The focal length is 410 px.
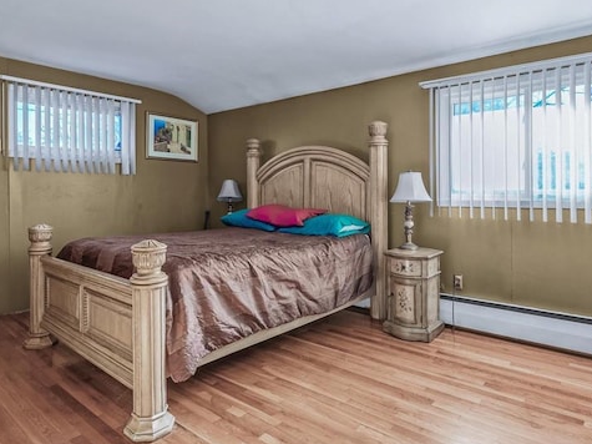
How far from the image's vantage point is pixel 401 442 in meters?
1.90

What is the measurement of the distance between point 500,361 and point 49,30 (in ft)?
12.7

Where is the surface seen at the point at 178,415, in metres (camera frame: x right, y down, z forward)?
(-0.59, 0.96, 2.06)

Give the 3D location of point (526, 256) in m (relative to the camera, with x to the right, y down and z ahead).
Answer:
(1.70, 0.24, 3.16)

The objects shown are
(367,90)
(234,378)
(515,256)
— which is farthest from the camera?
(367,90)

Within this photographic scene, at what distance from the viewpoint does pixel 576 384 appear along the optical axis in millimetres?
2482

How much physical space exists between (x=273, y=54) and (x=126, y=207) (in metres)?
2.29

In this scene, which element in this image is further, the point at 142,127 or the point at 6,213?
the point at 142,127

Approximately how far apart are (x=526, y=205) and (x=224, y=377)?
2447 millimetres

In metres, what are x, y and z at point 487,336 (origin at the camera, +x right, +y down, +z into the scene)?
(1.46, 0.86, 3.28)

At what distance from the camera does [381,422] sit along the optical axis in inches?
80.7

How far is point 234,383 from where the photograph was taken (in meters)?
2.42

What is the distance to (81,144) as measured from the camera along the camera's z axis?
384 cm

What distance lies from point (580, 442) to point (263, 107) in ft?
12.8

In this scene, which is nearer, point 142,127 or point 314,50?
point 314,50

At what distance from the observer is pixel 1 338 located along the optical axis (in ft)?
9.82

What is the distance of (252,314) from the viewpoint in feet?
7.99

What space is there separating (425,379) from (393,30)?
230 cm

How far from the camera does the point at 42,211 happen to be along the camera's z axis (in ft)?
12.2

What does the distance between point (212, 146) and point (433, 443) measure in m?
4.18

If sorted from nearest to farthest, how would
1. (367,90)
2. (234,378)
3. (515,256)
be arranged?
(234,378)
(515,256)
(367,90)

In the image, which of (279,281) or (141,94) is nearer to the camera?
(279,281)

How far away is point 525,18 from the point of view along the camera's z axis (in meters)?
2.65
